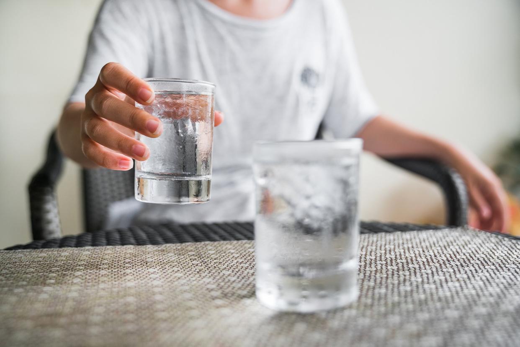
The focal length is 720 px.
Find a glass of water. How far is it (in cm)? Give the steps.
Position in the image: (306, 224)
Opposite edges: (305, 312), (307, 141)
Size in pixels = sqrt((307 - 305)**2 + (312 - 141)**2) = 171 px
Real size ~ 10.6 cm
Depth = focal length * real size / size in pixels = 720 * 10.6 / 171 = 44.6 cm
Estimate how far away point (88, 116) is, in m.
0.630
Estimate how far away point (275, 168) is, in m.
0.450
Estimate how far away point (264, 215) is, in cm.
46.1
